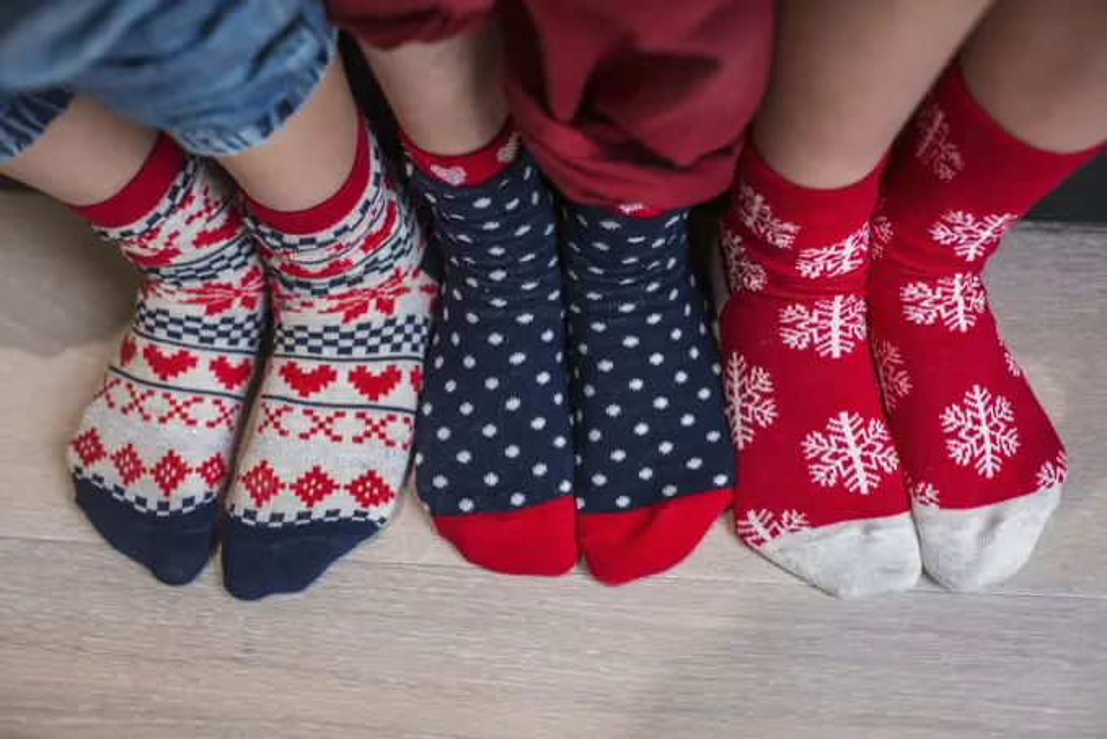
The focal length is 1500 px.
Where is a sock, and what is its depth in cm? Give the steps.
Pixel: (331, 382)
Opposite edges: (289, 591), (370, 134)
Size in pixels = √((370 - 289)² + (591 - 134)²) = 464 px
Real size ≈ 22.6 cm
Depth = focal length · real size / size in pixels = 1500 · 22.6 / 464 = 73.1 cm
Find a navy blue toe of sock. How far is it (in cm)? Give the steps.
Pixel: (286, 555)
Opposite edges: (224, 570), (383, 526)
Size in pixels = √((383 - 224)² + (570 - 526)²) = 165 px
Real size ≈ 7.9 cm
Depth = focal length · real size / size in pixels = 1500 · 7.9 / 165 = 71.8 cm
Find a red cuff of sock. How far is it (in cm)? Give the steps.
Pixel: (328, 206)
Opposite edges: (276, 229), (370, 165)
Size in pixels = √((370 - 276)² + (229 - 165)²) = 114 px
Real size ≈ 5.1 cm
Depth = focal length · real size / size in pixels = 1500 · 5.1 / 114 = 67.1 cm
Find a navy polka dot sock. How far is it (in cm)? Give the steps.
Pixel: (496, 366)
Opposite edges: (486, 147), (509, 571)
Size in pixels = √((509 - 486)² + (571 - 147)²) = 425 px
Real size ≈ 20.7 cm
Depth = focal length · real size / size in pixels = 1500 · 20.7 / 425 = 73.1 cm
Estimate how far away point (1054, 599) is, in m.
0.704
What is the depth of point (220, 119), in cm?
55.5
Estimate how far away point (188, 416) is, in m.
0.737
